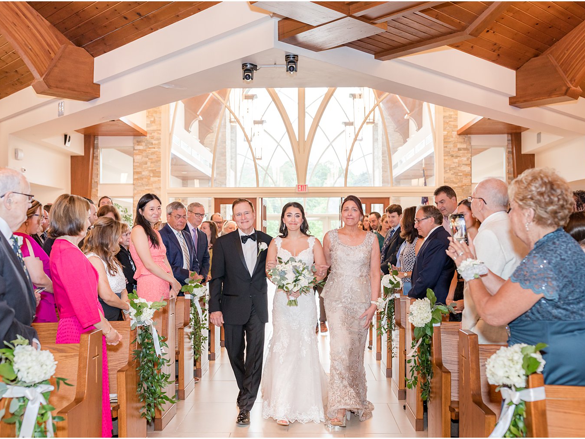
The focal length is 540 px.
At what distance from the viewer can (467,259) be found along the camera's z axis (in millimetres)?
2668

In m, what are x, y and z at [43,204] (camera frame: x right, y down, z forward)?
(-5.84, -0.35, 12.70)

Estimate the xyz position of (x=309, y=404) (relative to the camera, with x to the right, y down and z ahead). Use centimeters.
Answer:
(15, 159, 465)

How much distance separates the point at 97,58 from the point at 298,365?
20.6 feet

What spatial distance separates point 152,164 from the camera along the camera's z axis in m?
14.5

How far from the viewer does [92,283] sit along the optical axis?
134 inches

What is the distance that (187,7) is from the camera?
7.69 meters

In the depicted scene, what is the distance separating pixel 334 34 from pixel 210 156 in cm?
919

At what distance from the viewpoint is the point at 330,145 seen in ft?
50.6

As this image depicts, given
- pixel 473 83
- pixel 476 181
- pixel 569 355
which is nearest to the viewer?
pixel 569 355

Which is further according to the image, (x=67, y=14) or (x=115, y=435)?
(x=67, y=14)

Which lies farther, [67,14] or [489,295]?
[67,14]

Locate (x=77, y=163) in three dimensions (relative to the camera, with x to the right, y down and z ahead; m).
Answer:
(-5.50, -1.43, 13.84)

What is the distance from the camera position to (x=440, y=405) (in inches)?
149

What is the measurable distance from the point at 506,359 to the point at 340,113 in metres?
13.7

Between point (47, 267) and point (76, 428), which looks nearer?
point (76, 428)

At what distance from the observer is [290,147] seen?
15485mm

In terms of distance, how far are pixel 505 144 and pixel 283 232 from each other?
1091cm

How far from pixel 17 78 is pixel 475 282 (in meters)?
9.29

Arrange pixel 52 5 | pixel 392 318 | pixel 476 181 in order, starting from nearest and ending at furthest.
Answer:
pixel 392 318 → pixel 52 5 → pixel 476 181

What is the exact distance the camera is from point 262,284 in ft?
15.8

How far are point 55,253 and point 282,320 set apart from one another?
206 cm

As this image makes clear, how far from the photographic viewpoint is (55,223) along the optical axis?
3.46m
